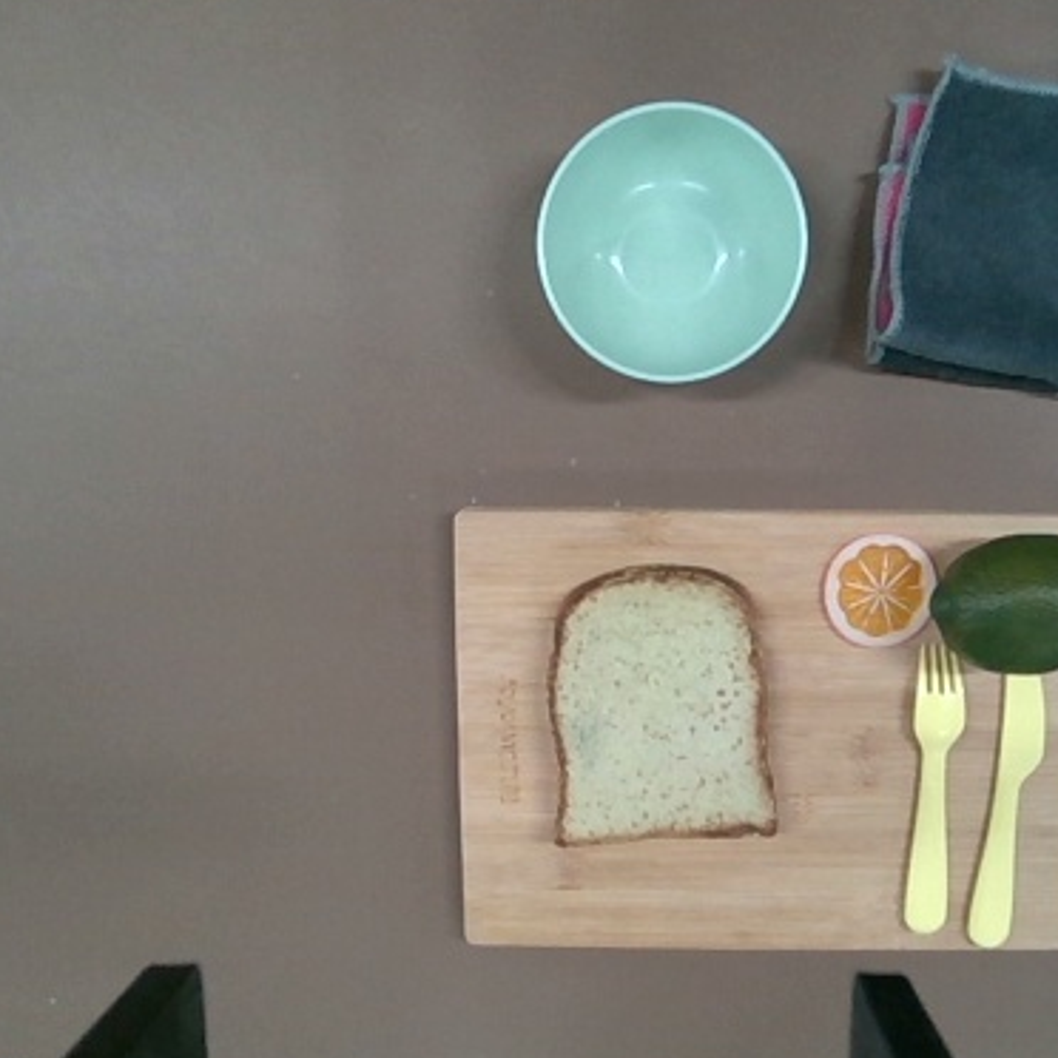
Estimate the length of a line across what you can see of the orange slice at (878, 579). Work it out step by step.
Physical span ~ 5.6 cm
Endpoints: (878, 536), (878, 647)
Apparent span = 647 - 536 = 111 px
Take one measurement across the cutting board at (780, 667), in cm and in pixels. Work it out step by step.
Physical span ~ 23.8 cm
Endpoints: (777, 949), (782, 514)
Apparent span = sqrt((782 - 777)**2 + (949 - 514)**2) = 435 px
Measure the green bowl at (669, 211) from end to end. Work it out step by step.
Physical span ~ 12.1 cm
Endpoints: (672, 103), (672, 382)
Apparent span = 382 - 103 = 279 px
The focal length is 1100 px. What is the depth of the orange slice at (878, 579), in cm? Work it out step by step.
Distance = focal length * physical span / apparent span = 1100 * 5.6 / 111 = 55.5 cm
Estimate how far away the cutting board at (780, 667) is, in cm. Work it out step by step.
Distance = focal length * physical span / apparent span = 1100 * 23.8 / 435 = 60.2 cm
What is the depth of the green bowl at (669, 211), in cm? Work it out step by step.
Distance = focal length * physical span / apparent span = 1100 * 12.1 / 279 = 47.7 cm
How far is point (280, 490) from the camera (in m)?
0.57
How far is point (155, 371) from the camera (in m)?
0.56
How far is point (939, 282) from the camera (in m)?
0.51
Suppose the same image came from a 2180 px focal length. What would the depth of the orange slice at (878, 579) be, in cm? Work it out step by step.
Distance = focal length * physical span / apparent span = 2180 * 5.6 / 111 = 110.0 cm
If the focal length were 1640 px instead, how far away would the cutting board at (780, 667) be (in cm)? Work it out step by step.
Distance = focal length * physical span / apparent span = 1640 * 23.8 / 435 = 89.7 cm
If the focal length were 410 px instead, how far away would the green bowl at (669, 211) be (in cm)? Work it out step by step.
Distance = focal length * physical span / apparent span = 410 * 12.1 / 279 = 17.8 cm
